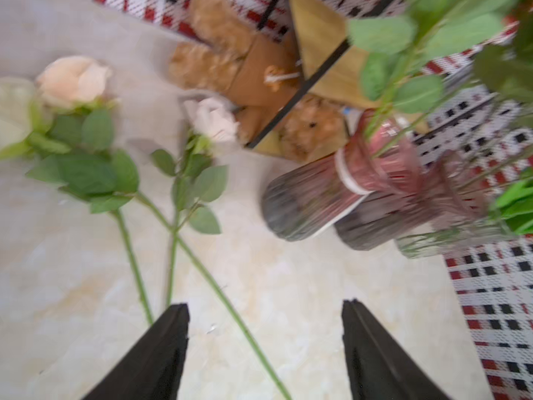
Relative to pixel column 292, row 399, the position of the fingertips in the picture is higher.
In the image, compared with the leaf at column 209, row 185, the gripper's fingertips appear lower.
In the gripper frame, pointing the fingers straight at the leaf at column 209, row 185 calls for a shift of 3.1 inches to the left and 3.6 inches down.
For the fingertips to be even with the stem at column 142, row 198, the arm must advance 8.5 inches.
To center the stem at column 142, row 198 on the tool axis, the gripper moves 6.2 inches to the left and 3.4 inches down.
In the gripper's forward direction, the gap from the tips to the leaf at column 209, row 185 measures 9.9 inches.
